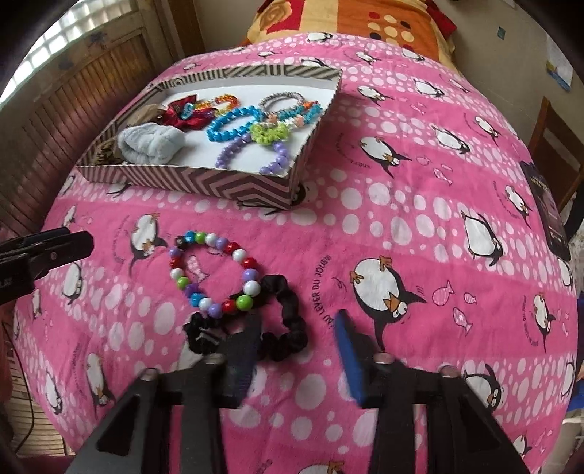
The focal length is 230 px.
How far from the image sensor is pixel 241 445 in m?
0.099

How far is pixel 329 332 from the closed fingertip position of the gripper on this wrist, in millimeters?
21

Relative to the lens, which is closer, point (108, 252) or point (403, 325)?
point (403, 325)

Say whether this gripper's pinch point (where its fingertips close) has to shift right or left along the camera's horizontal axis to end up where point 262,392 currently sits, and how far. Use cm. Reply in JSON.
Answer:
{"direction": "left", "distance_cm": 1.9}

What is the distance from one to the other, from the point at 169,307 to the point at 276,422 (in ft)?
0.340

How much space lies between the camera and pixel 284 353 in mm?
117

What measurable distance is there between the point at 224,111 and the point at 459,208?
0.910ft

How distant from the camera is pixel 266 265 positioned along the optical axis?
0.147 m

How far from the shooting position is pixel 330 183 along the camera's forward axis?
0.173 meters

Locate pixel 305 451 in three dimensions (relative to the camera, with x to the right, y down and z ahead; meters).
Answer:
(0.007, 0.114, 0.096)

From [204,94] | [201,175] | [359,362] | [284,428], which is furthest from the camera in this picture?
[204,94]

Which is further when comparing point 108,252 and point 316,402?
point 108,252

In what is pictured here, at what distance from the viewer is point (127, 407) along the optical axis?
0.046m

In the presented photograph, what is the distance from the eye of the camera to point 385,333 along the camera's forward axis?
12.4cm

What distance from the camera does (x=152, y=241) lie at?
16.1 cm

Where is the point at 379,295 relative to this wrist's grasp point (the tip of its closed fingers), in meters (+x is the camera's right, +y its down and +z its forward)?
(0.053, -0.013, 0.005)

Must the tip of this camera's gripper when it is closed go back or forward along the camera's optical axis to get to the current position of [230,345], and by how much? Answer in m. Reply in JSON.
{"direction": "back", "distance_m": 0.042}

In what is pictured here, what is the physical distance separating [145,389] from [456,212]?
0.773ft

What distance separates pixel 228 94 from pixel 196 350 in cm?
31.0

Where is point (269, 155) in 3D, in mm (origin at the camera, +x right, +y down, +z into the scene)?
(-22, -93, 187)

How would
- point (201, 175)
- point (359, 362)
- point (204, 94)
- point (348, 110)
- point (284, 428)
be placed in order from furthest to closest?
1. point (204, 94)
2. point (348, 110)
3. point (201, 175)
4. point (284, 428)
5. point (359, 362)

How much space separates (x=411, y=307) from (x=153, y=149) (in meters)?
0.261

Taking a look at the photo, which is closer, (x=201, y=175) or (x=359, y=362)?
(x=359, y=362)

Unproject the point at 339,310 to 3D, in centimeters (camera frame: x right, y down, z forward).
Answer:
(2.6, 2.9, 12.2)

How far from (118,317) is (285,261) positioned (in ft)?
0.468

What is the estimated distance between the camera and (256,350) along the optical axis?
0.090m

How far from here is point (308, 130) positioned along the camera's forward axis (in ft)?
0.661
